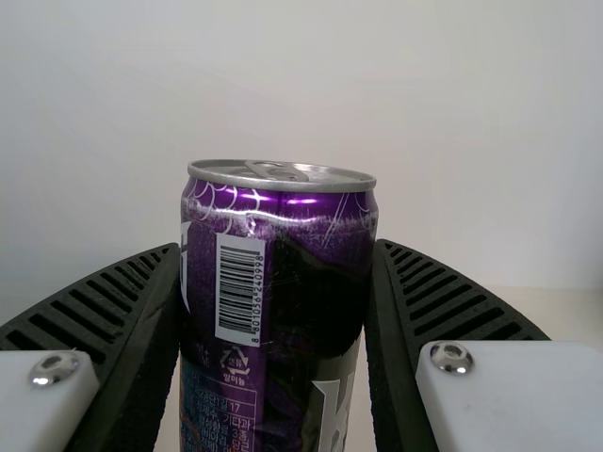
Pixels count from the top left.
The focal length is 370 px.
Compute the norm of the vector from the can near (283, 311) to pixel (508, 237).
32.8 cm
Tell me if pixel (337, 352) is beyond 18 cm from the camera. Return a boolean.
false
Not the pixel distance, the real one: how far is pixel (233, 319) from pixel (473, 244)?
31.9 cm
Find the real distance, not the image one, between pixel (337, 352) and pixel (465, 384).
4.4 cm
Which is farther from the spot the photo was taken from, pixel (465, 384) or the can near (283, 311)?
the can near (283, 311)
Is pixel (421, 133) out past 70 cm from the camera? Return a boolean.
false
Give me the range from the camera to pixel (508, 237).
34.8 cm
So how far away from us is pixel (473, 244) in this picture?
35.3 cm
